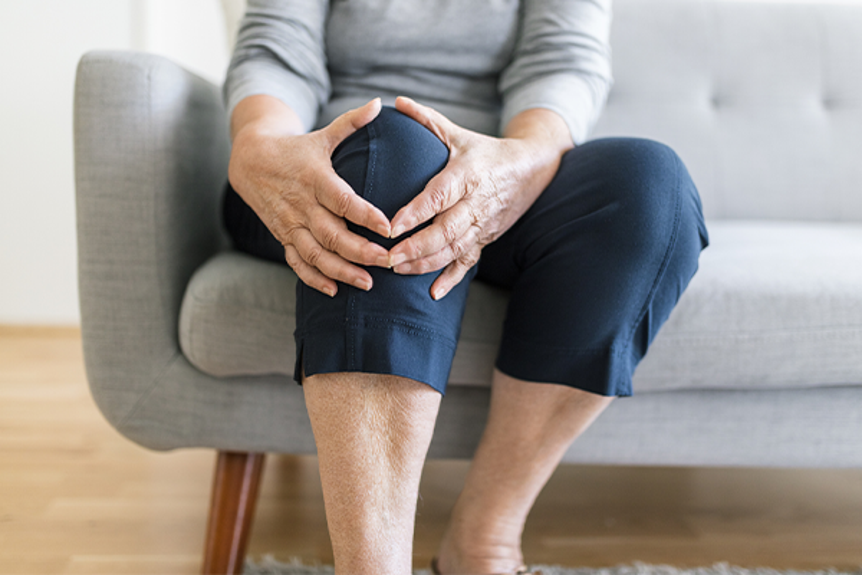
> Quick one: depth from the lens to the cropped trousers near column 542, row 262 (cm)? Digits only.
73.4
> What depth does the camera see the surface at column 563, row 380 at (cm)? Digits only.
70.5
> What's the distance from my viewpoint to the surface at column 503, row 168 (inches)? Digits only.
28.2
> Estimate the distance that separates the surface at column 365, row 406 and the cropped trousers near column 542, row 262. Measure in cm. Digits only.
22.1
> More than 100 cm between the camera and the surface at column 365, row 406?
Nope.
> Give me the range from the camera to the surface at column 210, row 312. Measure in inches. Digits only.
31.5
